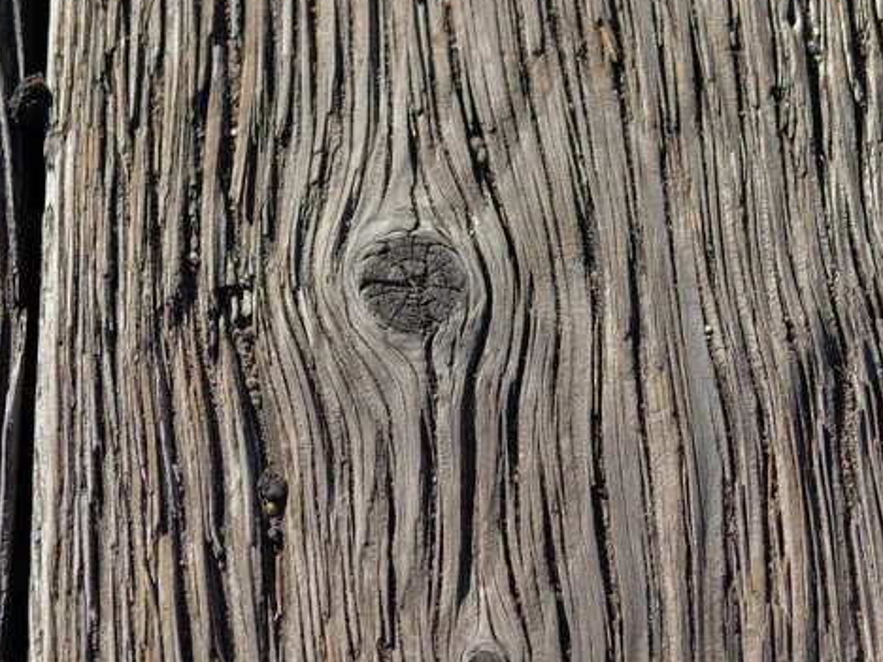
The physical width of the small wood knot near x=412, y=283 comes out to 0.9 inches.
